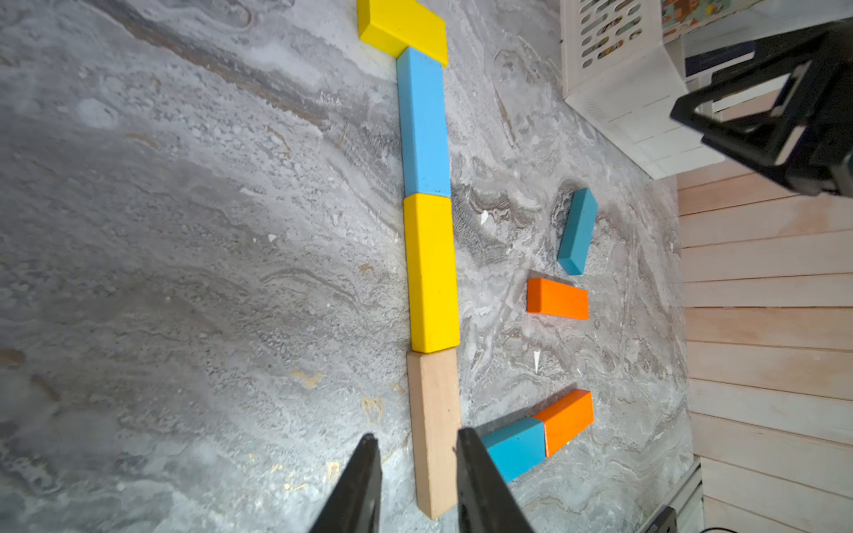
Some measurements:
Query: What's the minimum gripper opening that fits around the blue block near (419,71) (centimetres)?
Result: approximately 3.0 centimetres
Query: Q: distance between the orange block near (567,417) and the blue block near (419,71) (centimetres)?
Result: approximately 28.6 centimetres
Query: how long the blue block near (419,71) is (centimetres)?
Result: approximately 8.5 centimetres
